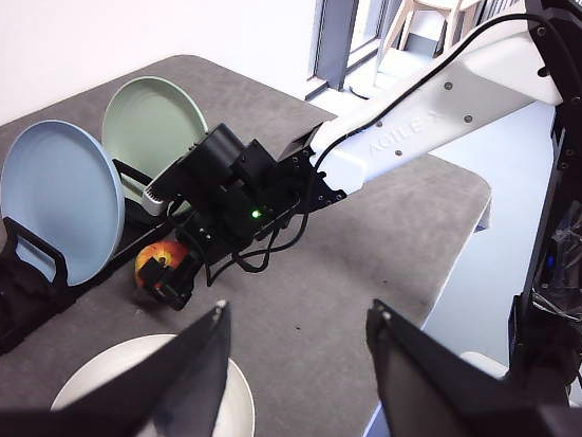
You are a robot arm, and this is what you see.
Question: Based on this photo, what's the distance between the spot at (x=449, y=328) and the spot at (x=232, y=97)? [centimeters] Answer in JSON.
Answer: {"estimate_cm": 103.9}

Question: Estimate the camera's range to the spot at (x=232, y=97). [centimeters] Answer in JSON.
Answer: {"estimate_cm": 102.6}

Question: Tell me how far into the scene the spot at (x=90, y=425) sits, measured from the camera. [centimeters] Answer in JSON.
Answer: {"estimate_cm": 6.2}

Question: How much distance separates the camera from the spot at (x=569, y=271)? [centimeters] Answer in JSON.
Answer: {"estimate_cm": 45.4}

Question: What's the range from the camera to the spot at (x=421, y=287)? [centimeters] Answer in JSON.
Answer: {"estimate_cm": 67.9}

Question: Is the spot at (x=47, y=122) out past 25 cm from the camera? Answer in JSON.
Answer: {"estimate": true}

